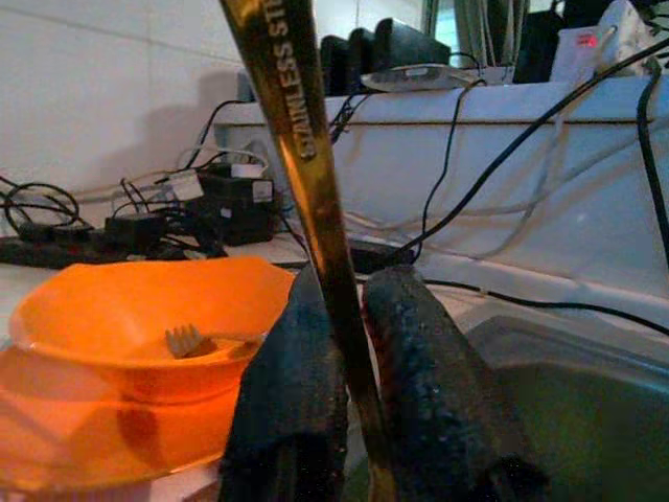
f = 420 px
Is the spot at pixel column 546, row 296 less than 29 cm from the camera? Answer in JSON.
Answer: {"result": false}
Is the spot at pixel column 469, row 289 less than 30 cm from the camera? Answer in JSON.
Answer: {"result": false}
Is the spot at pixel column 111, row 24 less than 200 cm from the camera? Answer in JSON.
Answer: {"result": true}
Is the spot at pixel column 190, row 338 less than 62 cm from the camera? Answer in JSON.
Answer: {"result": true}
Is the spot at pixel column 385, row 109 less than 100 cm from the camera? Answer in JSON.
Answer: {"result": true}
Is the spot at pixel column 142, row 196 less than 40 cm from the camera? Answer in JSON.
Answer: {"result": false}
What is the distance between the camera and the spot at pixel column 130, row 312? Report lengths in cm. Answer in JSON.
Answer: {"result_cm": 32.9}
